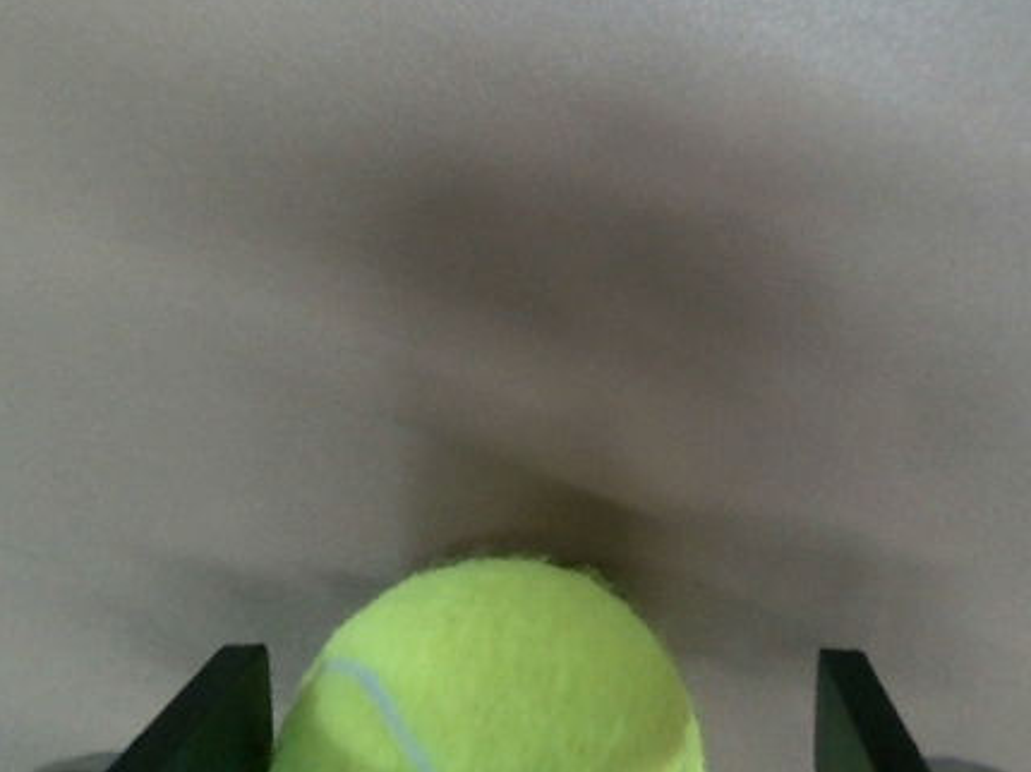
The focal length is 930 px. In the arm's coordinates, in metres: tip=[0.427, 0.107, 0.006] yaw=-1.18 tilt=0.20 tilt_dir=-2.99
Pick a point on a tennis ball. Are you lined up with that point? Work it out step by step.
Tennis ball: at (490, 749)
Spot straight below the gripper: (560, 631)
Gap right in the picture ≈ -0.004 m
Gap up in the picture ≈ 0.019 m, ignoring height (the point only appears below the landing spot because of the viewpoint)
Picture right, in the arm's axes = (cos(yaw), sin(yaw)) = (cos(-1.18), sin(-1.18)) = (0.381, -0.925)
Picture up, in the arm's axes = (-sin(yaw), cos(yaw)) = (0.925, 0.381)
Move = gap right × picture right + gap up × picture up = -0.004 × (0.381, -0.925) + 0.019 × (0.925, 0.381) = (0.016, 0.011) m
New position = tip + move = (0.427, 0.107) + (0.016, 0.011) = (0.443, 0.118) m
Length of the move = √(0.016² + 0.011²) = 0.019 m
Lined up (within 0.02 m)? 0.019 < 0.02, so yes
